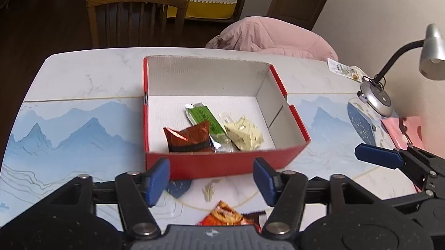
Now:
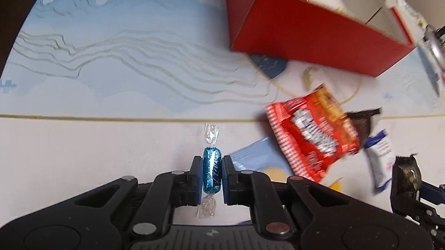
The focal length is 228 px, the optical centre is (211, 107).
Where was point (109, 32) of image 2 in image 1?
[64, 172]
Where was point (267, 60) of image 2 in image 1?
[175, 183]
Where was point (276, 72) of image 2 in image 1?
[182, 192]
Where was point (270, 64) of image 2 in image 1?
[177, 186]
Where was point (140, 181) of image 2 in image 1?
out of view
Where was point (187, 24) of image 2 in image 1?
[115, 162]
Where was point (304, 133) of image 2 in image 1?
hidden
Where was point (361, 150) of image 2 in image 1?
hidden
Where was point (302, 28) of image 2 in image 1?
[188, 165]
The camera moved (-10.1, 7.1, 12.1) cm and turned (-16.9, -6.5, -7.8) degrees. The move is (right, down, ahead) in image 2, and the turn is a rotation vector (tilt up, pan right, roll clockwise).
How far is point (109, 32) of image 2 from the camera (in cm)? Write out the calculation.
Same point in image 1: (64, 172)
Lens distortion: too large to triangulate
Estimated depth ≈ 25.4 cm
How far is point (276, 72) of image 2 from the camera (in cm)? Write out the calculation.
Same point in image 1: (182, 192)
Lens distortion: too large to triangulate
Estimated depth ≈ 28.0 cm
